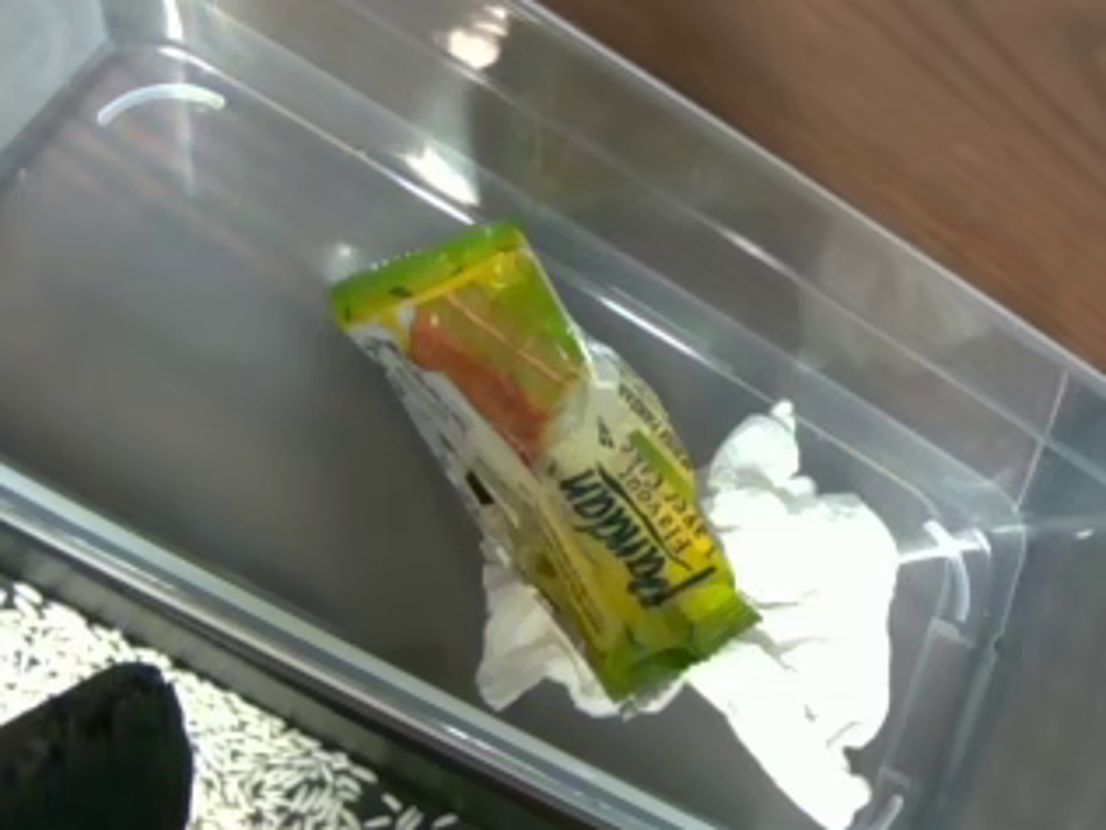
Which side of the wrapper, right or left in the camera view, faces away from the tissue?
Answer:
Left
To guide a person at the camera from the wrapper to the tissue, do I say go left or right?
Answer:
Right
